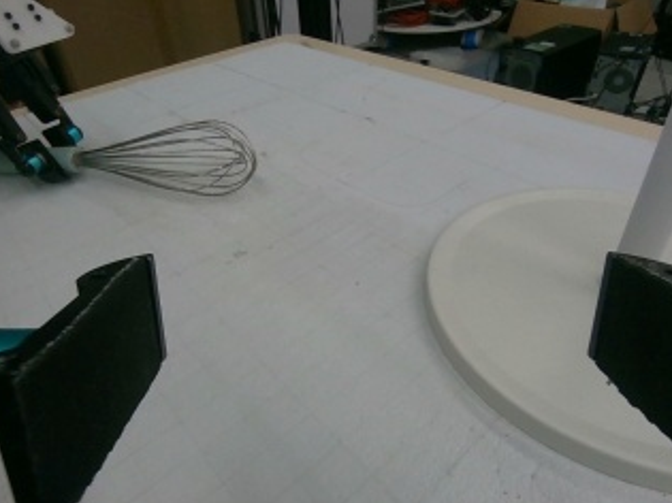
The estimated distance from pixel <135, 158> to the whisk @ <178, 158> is 43 millimeters.
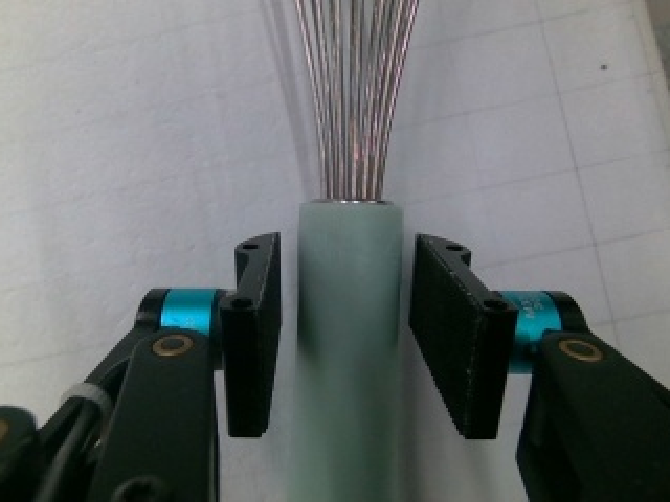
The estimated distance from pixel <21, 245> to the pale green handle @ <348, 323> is 92 millimeters.
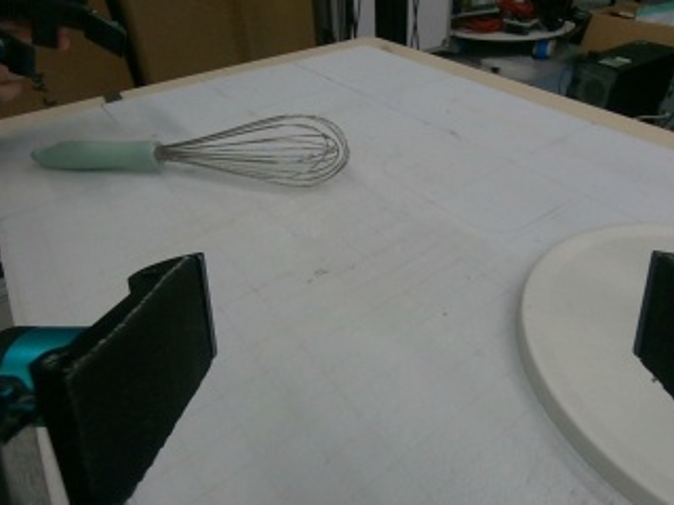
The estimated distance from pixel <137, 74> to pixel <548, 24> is 2273 millimeters.
